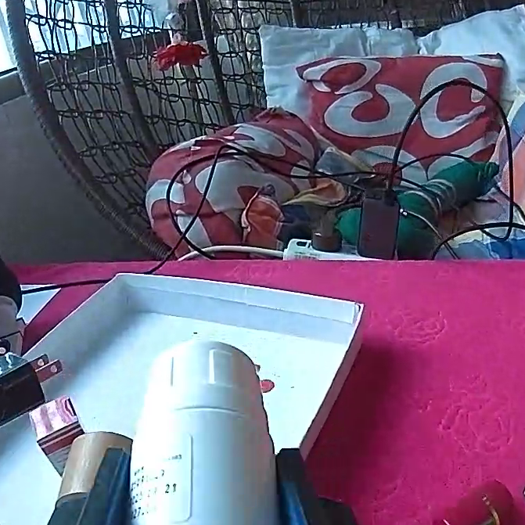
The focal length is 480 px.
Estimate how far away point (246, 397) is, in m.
0.120
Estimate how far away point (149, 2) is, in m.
0.584
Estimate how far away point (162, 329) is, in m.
0.450
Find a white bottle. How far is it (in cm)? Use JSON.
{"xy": [204, 524], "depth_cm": 9.1}
